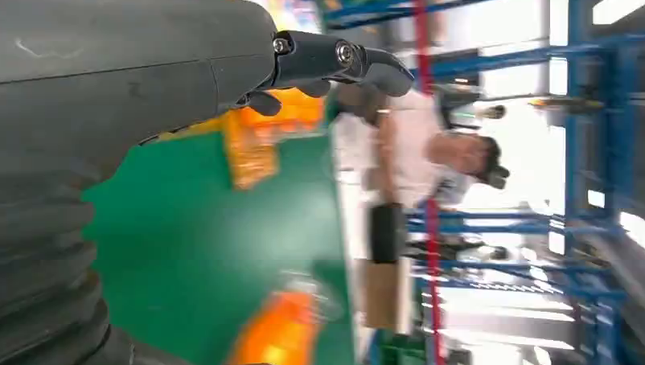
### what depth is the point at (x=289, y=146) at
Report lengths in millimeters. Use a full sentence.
In camera coordinates, the point at (x=289, y=146) has a depth of 646 millimeters.

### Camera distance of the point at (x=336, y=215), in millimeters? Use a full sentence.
The camera is separated from the point at (x=336, y=215) by 855 millimeters.

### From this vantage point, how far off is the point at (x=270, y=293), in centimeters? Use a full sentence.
The distance between the lens and the point at (x=270, y=293) is 57.5 centimeters.

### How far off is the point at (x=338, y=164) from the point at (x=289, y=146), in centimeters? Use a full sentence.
Measured point to point, the point at (x=289, y=146) and the point at (x=338, y=164) are 24.7 centimeters apart.

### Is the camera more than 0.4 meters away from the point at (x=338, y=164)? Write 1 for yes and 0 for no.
1

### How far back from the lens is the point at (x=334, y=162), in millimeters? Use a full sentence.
The z-distance from the camera to the point at (x=334, y=162) is 850 millimeters.

